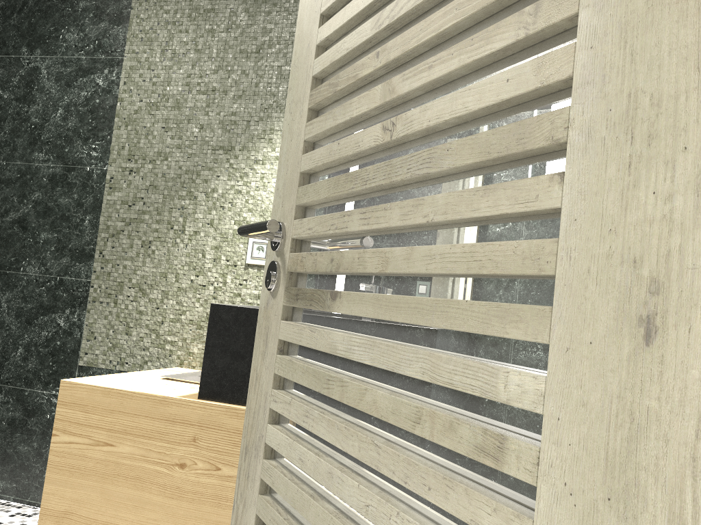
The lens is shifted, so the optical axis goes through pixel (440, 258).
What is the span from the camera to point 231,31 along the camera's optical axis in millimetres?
2845

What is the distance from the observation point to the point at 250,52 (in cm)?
281

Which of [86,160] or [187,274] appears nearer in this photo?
[187,274]

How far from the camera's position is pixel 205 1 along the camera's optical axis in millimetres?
2896

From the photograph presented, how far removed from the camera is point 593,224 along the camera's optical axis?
537mm

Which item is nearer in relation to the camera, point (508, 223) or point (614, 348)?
point (614, 348)

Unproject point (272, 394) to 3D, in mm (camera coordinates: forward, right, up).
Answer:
(1140, -321, -260)

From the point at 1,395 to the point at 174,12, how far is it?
2044mm

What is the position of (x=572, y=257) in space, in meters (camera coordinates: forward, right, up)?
(0.55, 0.12, 0.00)

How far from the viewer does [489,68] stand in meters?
0.74

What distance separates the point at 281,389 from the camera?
115 cm

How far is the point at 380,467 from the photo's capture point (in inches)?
30.7

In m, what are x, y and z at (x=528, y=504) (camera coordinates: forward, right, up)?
(0.58, 0.09, -0.24)

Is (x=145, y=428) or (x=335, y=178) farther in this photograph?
(x=145, y=428)

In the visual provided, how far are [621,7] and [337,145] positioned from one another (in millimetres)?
606

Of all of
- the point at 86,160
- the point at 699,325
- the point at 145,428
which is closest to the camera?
the point at 699,325

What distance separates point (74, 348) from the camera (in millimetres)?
2840

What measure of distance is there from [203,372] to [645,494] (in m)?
1.83

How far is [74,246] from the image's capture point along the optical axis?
9.52 feet

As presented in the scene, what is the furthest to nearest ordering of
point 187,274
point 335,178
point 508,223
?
point 187,274 > point 335,178 > point 508,223

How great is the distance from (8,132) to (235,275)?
59.8 inches

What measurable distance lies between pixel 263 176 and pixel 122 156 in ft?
2.52

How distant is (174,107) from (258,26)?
1.84 ft
